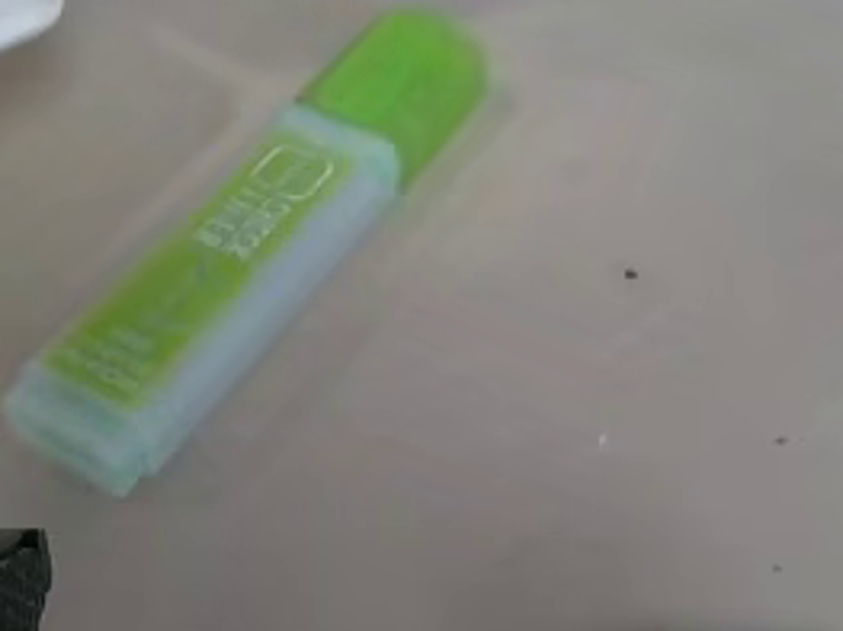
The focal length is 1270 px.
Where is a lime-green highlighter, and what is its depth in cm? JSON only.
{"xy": [120, 389], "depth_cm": 18.5}
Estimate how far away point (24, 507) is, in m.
0.191
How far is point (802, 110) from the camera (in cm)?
25.5
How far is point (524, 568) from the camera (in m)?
0.186
